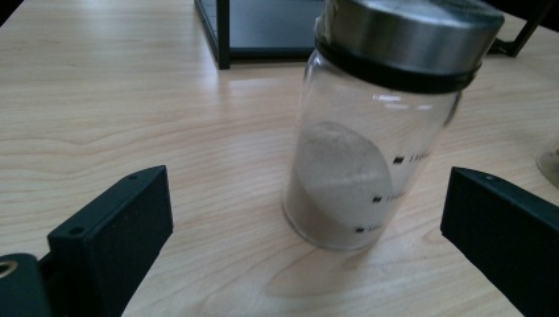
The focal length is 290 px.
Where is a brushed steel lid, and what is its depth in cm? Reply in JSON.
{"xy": [418, 37], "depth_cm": 7.7}
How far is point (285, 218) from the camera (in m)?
0.153
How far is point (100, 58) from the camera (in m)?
0.256
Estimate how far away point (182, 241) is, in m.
0.137
